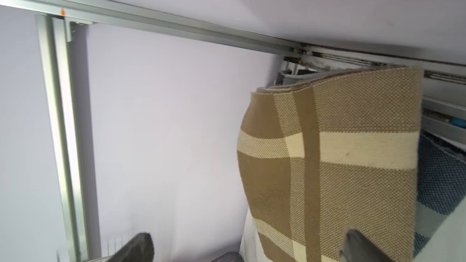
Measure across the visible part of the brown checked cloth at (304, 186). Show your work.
True size ≈ 21.8 cm
Endpoints: (243, 184), (416, 191)
Apparent size = sqrt((416 - 243)^2 + (191 - 184)^2) = 173 px
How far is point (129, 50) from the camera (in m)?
0.347
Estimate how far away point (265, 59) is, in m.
0.469
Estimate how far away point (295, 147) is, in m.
0.257
